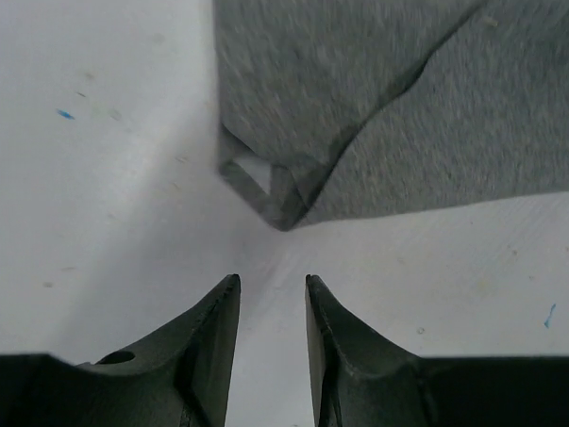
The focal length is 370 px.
Q1. I need the actual distance from point x=301, y=245 to point x=504, y=282, not the on-screen one.
A1. approx. 117 millimetres

Q2. Which is nearer to us in this shot, point x=67, y=27 or point x=425, y=256?
A2. point x=67, y=27

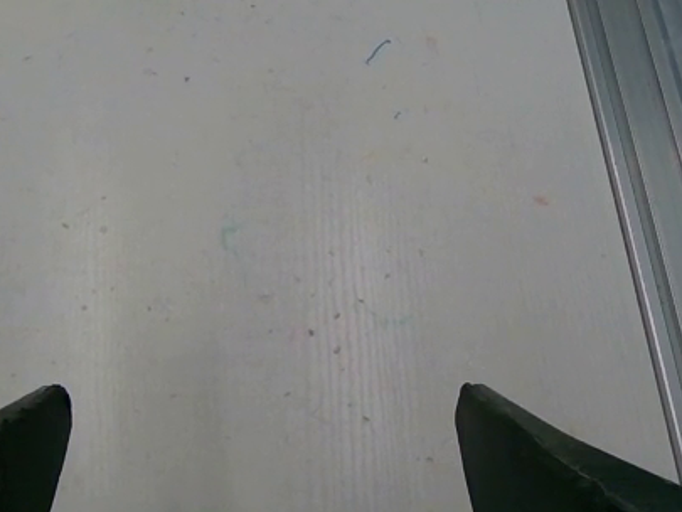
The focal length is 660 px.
Q3. I need the actual distance from point x=79, y=155 to point x=105, y=73, not the on-screen one.
A3. approx. 53 millimetres

Q4. Which is nearer to us in this shot, point x=79, y=155 or point x=256, y=36?
A4. point x=79, y=155

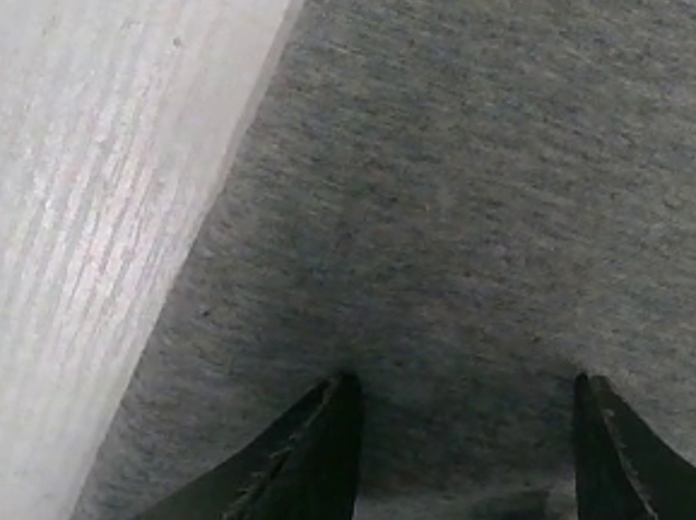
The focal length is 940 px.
Q5. I need the actual distance from point x=196, y=321 to point x=579, y=355, not the on-screen one.
A5. approx. 60 millimetres

